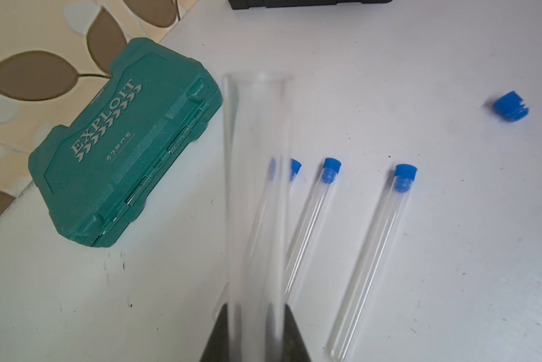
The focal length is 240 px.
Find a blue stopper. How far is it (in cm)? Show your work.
Position in the image: (508, 107)
Edge pixels: (503, 96), (517, 120)
Apparent span = sqrt((517 - 503)**2 + (120 - 96)**2) = 28 px
Actual span ~ 2.2 cm
Depth = focal length * actual span / apparent span = 240 * 2.2 / 28 = 18.9 cm
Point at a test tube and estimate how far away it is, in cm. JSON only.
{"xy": [386, 218], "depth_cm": 20.9}
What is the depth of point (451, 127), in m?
0.219
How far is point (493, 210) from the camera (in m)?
0.186
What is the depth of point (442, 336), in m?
0.169
